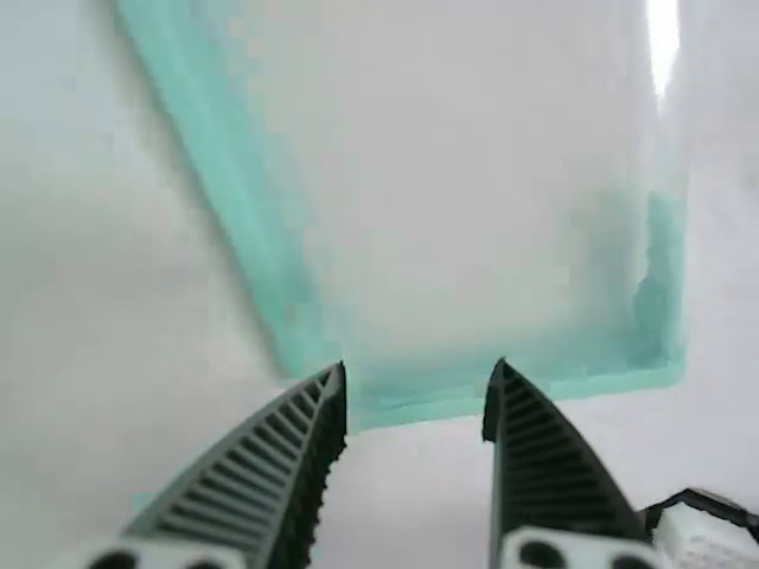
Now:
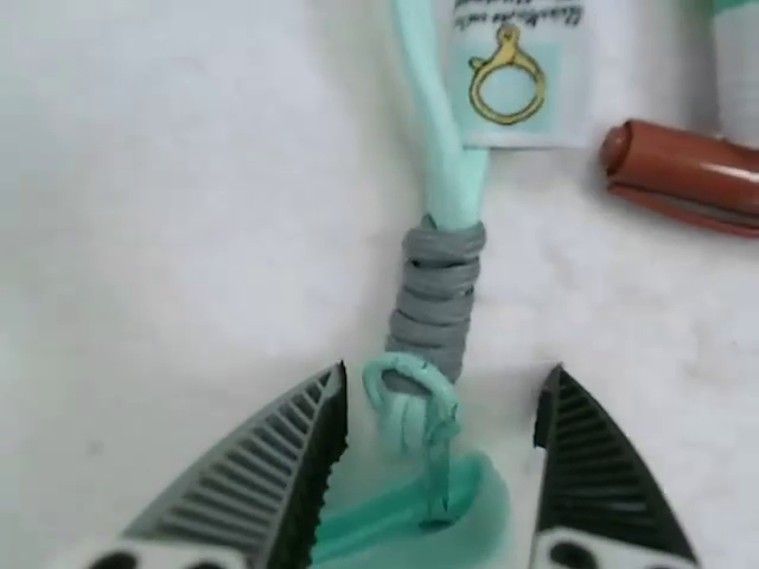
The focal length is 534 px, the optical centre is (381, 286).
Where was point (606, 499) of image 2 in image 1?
on the gripper
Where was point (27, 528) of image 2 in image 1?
out of view
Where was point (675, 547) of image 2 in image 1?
on the gripper
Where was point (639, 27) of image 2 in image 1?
out of view
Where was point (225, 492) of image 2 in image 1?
on the gripper
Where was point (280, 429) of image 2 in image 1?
on the gripper
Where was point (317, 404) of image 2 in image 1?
on the gripper
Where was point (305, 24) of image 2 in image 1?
out of view
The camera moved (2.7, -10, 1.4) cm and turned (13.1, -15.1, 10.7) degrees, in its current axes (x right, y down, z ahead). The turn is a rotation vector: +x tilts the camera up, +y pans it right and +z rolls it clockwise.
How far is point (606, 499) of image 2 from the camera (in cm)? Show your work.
Same point in image 1: it moves with the camera, so can't triangulate
Depth ≈ 8.6 cm
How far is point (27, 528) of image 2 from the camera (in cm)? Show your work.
Same point in image 1: out of view, so can't triangulate
Depth ≈ 17.0 cm
